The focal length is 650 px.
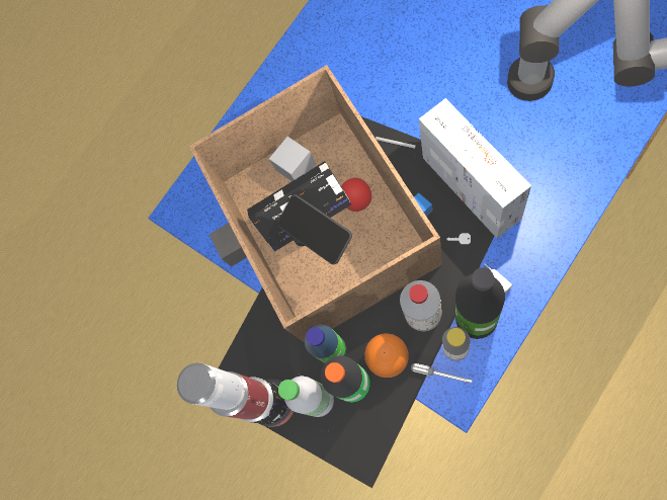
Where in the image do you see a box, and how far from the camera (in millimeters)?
[473, 168], 1107 millimeters

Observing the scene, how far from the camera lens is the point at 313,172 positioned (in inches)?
46.75

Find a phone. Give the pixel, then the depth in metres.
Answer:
(315,229), 1.156 metres

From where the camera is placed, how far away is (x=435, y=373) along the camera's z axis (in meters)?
1.173

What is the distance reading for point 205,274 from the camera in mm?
2237

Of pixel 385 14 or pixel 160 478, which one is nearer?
pixel 385 14

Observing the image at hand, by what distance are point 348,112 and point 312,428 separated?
0.596 m

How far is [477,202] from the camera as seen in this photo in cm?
118.9

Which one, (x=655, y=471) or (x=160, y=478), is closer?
(x=655, y=471)

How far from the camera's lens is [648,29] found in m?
1.087

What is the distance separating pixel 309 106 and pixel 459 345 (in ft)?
1.824

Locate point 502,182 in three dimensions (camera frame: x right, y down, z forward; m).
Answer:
(0.283, -0.113, 1.091)

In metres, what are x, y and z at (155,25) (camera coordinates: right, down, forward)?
(-0.712, -0.896, 2.588)

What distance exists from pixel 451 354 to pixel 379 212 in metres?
0.328

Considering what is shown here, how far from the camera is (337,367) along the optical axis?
40.20 inches

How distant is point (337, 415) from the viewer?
119.2cm

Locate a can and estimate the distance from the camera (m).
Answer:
[210, 387], 0.836 m

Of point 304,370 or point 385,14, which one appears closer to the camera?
point 304,370

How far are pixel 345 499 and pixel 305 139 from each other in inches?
44.97

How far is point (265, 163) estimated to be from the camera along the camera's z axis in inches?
53.78
